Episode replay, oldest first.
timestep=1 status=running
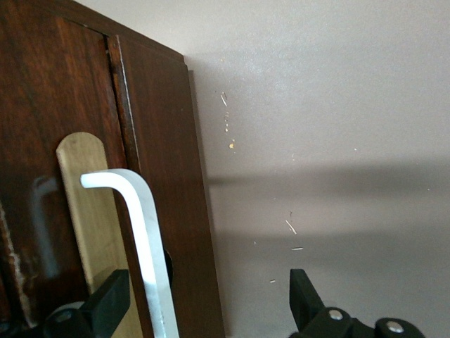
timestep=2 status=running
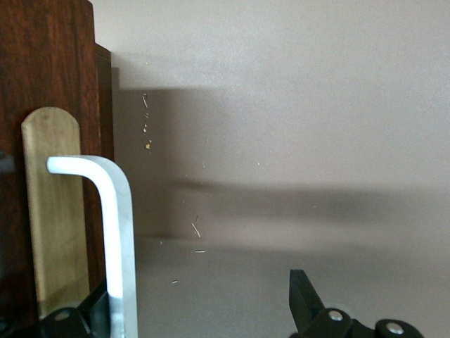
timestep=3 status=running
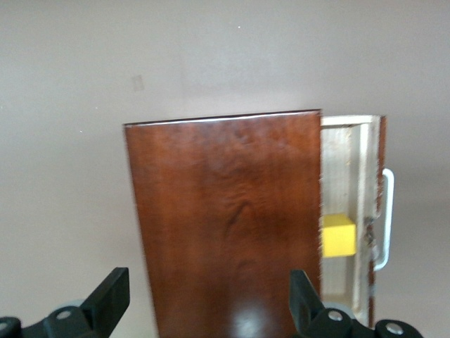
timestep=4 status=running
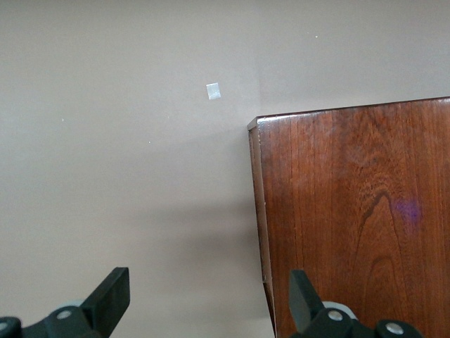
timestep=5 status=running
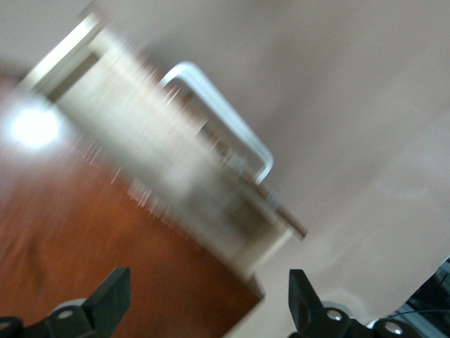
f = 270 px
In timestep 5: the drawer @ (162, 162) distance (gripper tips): 20.8 cm.
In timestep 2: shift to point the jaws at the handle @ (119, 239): 3.7 cm left, 3.6 cm up.
